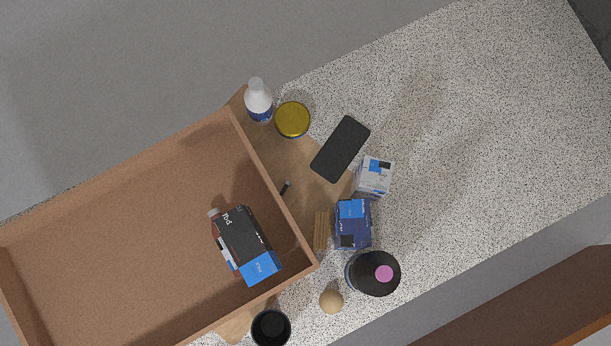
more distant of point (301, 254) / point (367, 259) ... Point (301, 254).
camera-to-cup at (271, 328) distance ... 1.4 meters.
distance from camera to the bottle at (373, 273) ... 1.1 meters.
